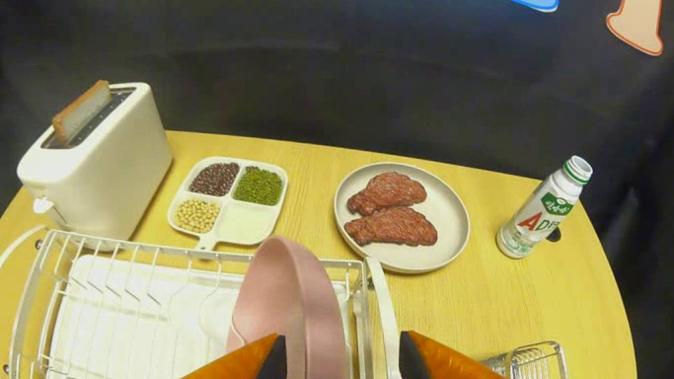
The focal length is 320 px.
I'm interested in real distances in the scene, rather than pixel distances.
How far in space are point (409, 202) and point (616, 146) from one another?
0.561m

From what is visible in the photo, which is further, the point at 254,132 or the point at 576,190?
the point at 254,132

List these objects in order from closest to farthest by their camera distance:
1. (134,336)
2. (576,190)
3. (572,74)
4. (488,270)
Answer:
(134,336)
(576,190)
(488,270)
(572,74)

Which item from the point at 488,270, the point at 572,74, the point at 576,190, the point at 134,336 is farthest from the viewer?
the point at 572,74

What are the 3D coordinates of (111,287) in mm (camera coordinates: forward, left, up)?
(312, 283, -133)

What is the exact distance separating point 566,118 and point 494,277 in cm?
41.1

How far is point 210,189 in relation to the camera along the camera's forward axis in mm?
457

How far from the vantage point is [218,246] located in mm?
389

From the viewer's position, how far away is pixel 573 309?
0.361 metres

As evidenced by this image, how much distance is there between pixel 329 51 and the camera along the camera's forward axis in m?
0.495

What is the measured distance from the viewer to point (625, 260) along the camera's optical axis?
593 millimetres

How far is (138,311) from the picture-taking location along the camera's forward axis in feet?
0.979

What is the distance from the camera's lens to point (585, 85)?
0.456 metres

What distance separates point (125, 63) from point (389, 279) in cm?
64.4

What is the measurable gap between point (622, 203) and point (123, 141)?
3.657 feet

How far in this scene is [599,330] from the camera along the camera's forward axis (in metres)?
0.327

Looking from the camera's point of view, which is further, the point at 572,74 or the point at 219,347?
the point at 572,74

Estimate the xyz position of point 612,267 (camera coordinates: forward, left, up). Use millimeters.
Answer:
(633, -770, -236)

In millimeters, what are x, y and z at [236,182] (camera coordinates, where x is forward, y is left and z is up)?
(469, 151, 14)

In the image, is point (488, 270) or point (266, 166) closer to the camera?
point (488, 270)

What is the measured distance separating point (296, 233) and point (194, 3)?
47.1 cm

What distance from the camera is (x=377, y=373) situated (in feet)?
0.977

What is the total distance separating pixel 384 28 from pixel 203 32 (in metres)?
0.304
